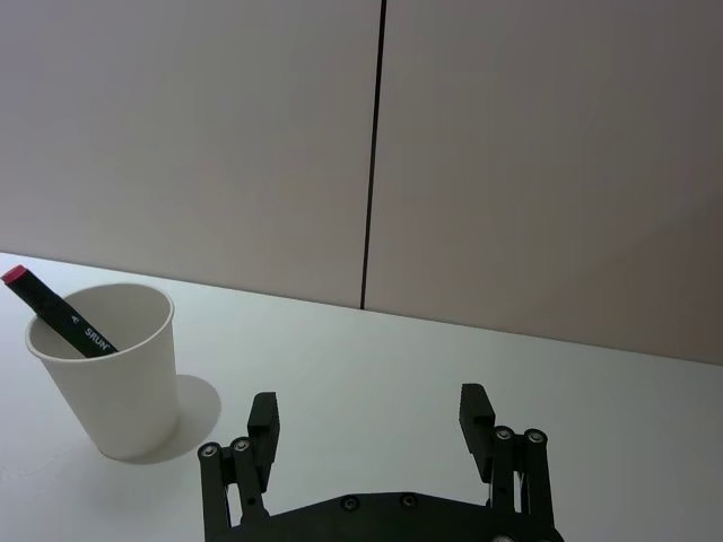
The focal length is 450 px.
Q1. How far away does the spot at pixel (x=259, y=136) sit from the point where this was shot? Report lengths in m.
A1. Its depth is about 0.475 m.

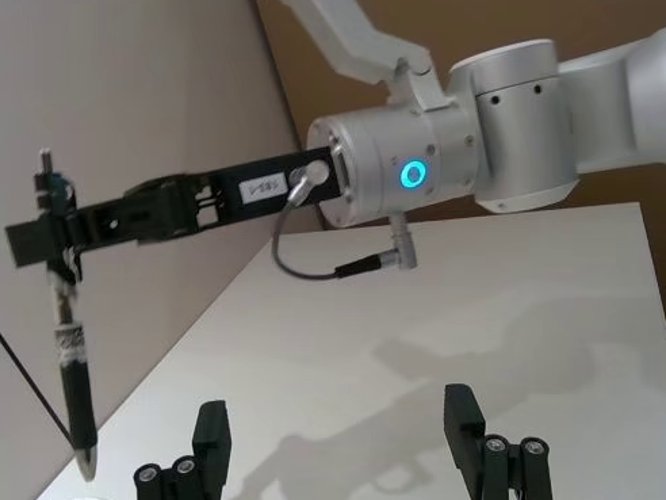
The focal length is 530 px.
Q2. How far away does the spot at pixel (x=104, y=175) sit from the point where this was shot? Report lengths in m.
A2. Its depth is about 0.515 m.

